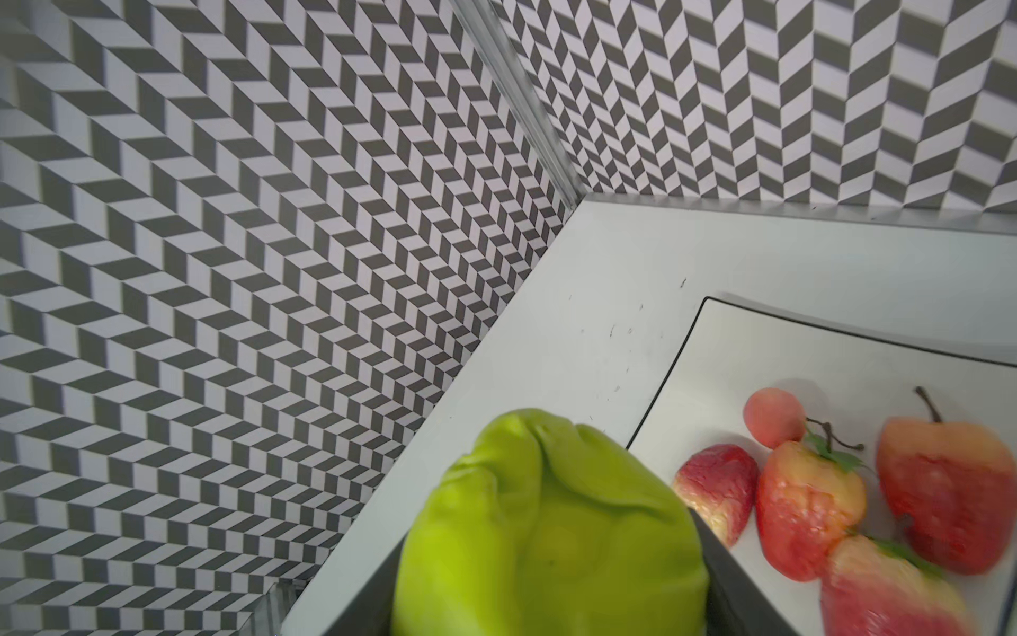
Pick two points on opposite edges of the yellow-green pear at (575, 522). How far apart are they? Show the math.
Actual span ~ 5.5 cm
Opposite edges: (414, 522), (692, 522)
Span in the image = 692 - 414 = 278 px
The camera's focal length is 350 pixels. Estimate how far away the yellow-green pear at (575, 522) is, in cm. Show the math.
Depth = focal length * actual span / span in the image = 350 * 5.5 / 278 = 6.9 cm
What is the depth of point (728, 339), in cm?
33.3
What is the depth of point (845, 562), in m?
0.194
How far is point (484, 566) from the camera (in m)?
0.059
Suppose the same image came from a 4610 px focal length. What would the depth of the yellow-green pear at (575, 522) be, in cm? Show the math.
Depth = focal length * actual span / span in the image = 4610 * 5.5 / 278 = 91.2 cm
